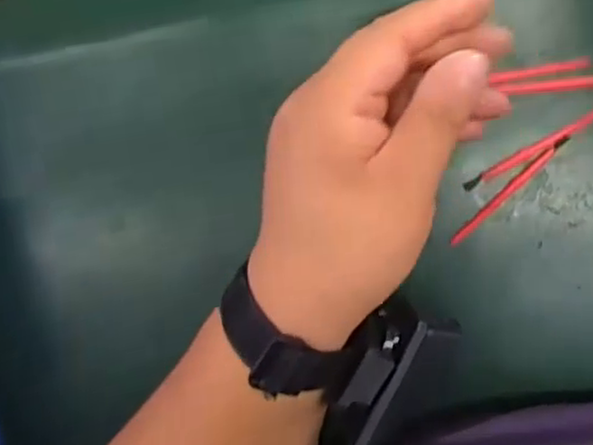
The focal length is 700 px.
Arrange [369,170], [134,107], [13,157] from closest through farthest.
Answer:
[369,170] < [13,157] < [134,107]

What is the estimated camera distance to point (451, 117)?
10.24 inches

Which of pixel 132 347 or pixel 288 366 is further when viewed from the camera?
pixel 132 347

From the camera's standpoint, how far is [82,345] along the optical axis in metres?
0.442

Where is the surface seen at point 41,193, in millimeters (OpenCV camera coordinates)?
(-149, -17, 429)

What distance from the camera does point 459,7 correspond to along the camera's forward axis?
266 millimetres

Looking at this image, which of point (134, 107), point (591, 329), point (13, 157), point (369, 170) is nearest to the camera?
point (369, 170)

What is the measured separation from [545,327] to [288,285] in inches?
6.23

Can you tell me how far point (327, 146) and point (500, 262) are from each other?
0.143m

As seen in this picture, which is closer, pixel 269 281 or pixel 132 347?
pixel 269 281

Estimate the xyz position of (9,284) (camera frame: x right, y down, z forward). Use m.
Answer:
(-0.161, 0.035, 0.414)

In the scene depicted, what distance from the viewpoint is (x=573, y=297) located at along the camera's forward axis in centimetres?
35.2

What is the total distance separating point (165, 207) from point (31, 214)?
9.5 centimetres

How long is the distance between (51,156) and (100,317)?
0.341ft

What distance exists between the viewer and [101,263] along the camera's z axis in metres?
0.457

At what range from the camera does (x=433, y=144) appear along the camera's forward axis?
0.857 feet

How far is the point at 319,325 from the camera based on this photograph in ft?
0.907

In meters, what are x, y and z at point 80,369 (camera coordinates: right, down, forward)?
(-0.130, 0.089, 0.440)

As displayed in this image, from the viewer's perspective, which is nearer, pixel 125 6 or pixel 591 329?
pixel 591 329

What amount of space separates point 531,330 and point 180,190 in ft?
0.865

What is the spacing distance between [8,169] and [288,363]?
9.12 inches

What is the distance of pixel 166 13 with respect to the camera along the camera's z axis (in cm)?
47.4

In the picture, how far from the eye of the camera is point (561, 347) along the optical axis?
351 millimetres
